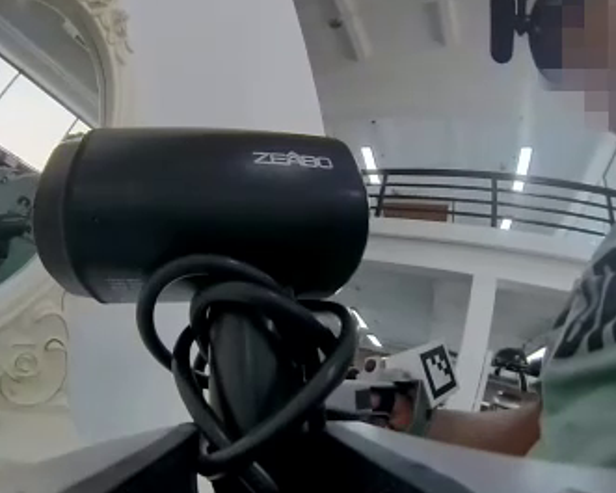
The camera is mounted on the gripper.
What depth would a depth sensor at the camera report for the spot at (101, 185) in centimetres?
8.8cm
Depth-wise, which is further back, the spot at (190, 441) or the spot at (341, 266)?
the spot at (341, 266)
Checking: how far is the spot at (328, 144) from my camera right now in centimetres?
12.1cm
How far is it from the spot at (190, 441) over to the spot at (101, 229) in centimetres?
8.6cm
